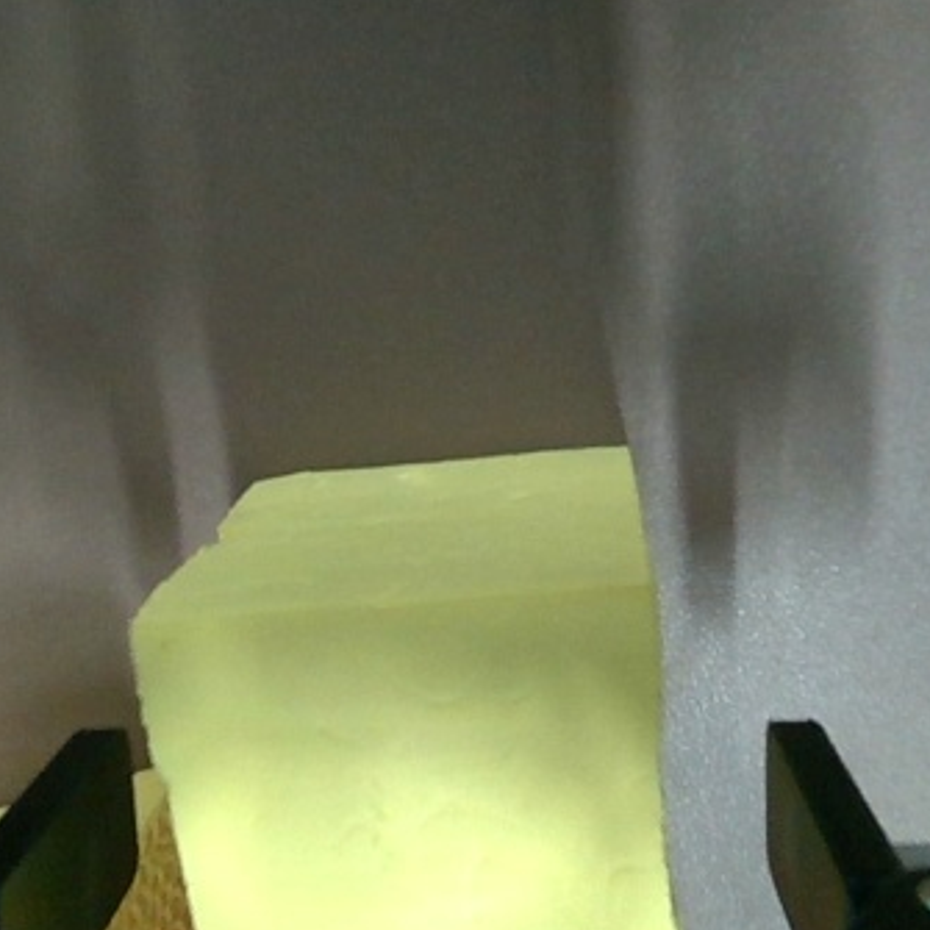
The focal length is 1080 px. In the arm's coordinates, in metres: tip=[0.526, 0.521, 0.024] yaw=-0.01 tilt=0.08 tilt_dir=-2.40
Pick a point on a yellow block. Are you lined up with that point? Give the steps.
Yellow block: at (409, 731)
Where the gripper would land: (452, 736)
Error right in the image ≈ 0.001 m
Error up in the image ≈ 0.024 m
Image right, in the arm's axes = (cos(yaw), sin(yaw)) = (cos(-0.01), sin(-0.01)) = (1.000, -0.010)
Image up, in the arm's axes = (-sin(yaw), cos(yaw)) = (0.010, 1.000)
Move = error right · image right + error up · image up = 0.001 · (1.000, -0.010) + 0.024 · (0.010, 1.000) = (0.001, 0.024) m
New position = tip + move = (0.526, 0.521) + (0.001, 0.024) = (0.527, 0.545) m
Distance to move = √(0.001² + 0.024²) = 0.024 m
Lined up (within 0.02 m)? 0.024 ≥ 0.02, so no
